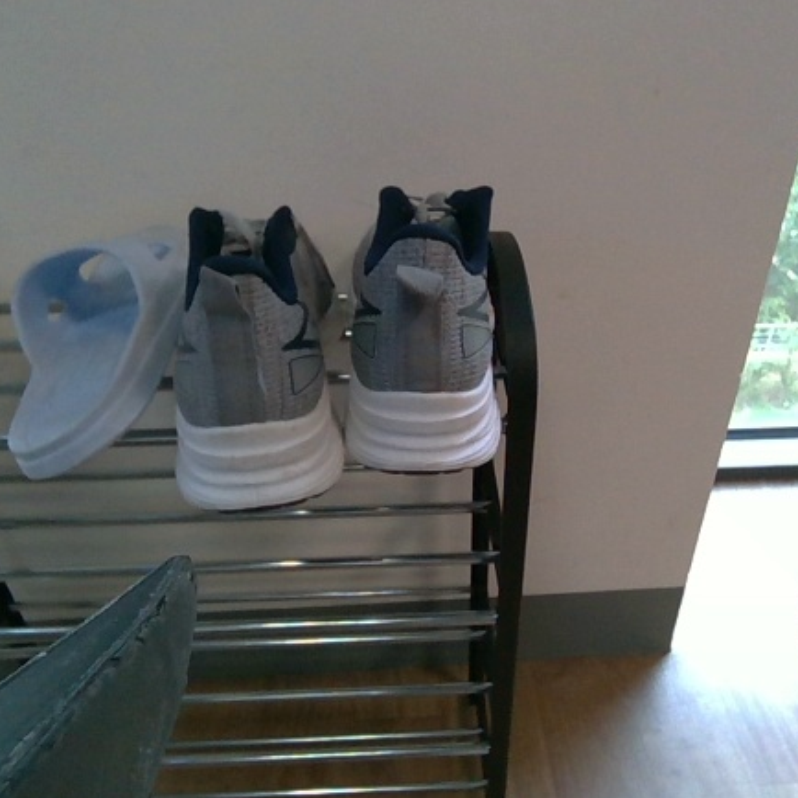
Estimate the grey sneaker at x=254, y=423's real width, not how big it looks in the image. 6.7 centimetres
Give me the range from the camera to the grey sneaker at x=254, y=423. 33.7 centimetres
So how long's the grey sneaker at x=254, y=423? 14.0 centimetres
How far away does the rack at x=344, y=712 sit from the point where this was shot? 79.8 centimetres
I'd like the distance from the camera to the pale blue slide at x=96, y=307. 40.6 centimetres
